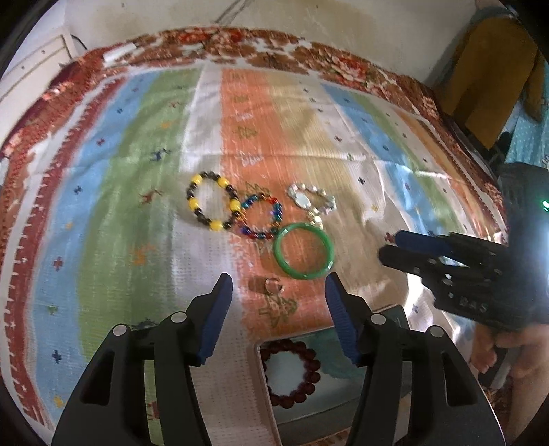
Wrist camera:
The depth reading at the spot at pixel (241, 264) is 220 millimetres.
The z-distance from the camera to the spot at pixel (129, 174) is 239 millimetres.
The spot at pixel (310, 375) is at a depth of 174 millimetres.
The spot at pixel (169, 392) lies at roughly 41 millimetres from the camera.
